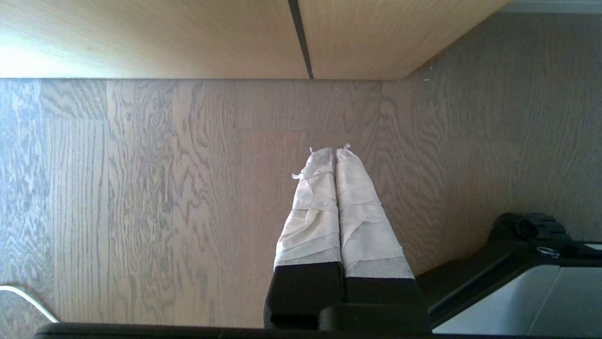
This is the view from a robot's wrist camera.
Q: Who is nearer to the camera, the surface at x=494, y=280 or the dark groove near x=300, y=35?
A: The dark groove near x=300, y=35
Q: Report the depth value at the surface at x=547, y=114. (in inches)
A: 21.1 inches
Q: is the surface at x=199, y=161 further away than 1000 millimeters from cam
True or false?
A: False
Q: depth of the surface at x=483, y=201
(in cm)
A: 56.4 centimeters
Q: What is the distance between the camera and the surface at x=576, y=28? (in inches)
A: 20.3 inches
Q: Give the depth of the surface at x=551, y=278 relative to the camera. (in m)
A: 0.364 meters
